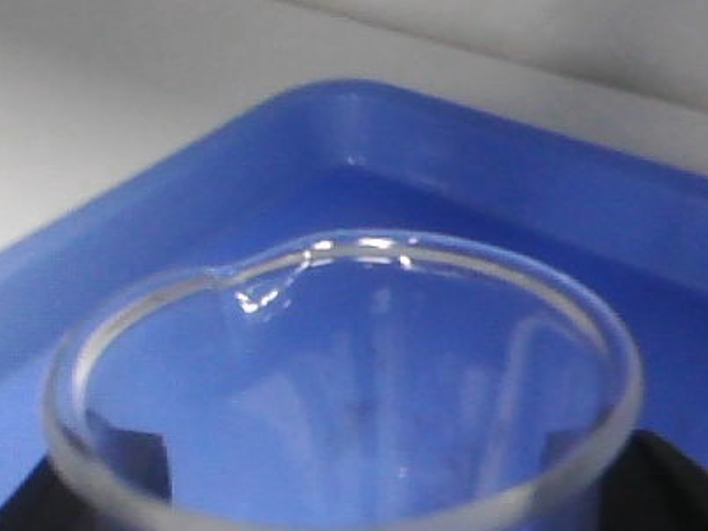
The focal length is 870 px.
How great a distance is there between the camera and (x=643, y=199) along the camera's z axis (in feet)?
0.973

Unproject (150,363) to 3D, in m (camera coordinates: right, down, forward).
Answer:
(-0.026, 0.013, 0.113)

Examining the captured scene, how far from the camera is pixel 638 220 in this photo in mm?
300

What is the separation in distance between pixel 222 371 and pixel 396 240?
33 millimetres

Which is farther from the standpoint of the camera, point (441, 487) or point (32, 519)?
point (441, 487)

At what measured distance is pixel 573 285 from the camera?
0.267 metres

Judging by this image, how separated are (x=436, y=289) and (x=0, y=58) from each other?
0.431m

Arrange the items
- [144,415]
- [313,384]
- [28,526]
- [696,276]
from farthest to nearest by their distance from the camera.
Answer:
[696,276] → [313,384] → [144,415] → [28,526]

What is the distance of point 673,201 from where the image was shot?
11.47 inches

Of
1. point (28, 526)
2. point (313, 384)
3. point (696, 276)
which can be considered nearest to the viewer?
point (28, 526)

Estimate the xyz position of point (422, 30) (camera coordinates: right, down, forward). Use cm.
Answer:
(3.8, -12.9, 47.9)

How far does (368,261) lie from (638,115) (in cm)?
30.4

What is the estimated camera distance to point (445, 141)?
0.340 metres

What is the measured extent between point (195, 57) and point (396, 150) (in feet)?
0.549

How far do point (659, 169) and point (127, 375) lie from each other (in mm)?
238

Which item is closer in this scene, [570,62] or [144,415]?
[144,415]

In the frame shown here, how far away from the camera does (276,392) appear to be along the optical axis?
13.0 centimetres

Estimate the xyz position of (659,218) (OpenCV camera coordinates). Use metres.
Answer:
(0.103, -0.016, 0.295)

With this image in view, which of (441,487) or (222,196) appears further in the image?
(222,196)

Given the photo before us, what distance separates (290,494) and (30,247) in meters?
0.177

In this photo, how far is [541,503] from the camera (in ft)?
0.271

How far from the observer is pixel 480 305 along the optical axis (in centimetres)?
11.7

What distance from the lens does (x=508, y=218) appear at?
328mm
